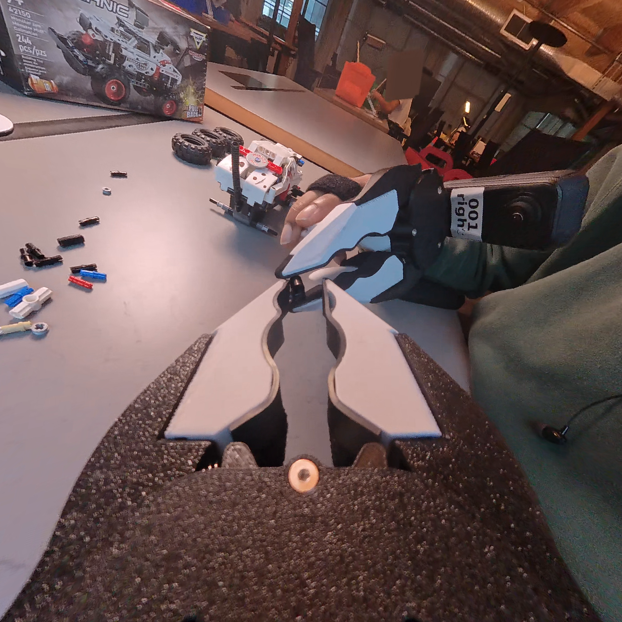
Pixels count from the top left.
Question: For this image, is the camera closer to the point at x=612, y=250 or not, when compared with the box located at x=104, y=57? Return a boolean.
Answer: True

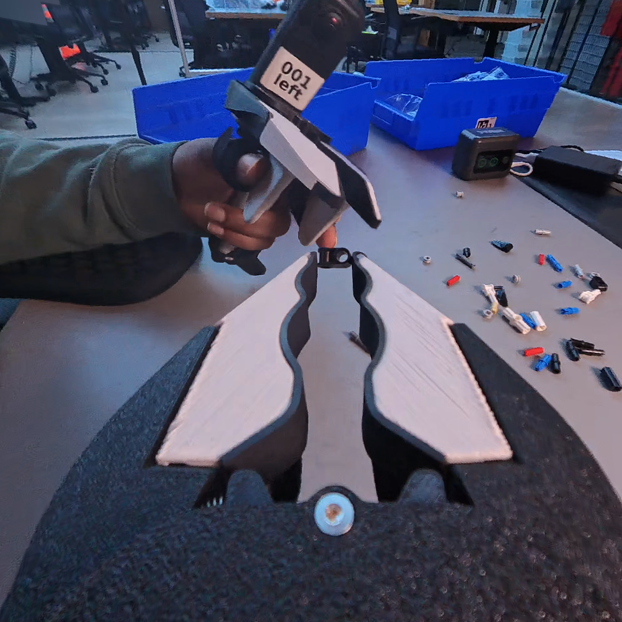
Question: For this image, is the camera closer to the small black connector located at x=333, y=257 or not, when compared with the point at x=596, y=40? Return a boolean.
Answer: True

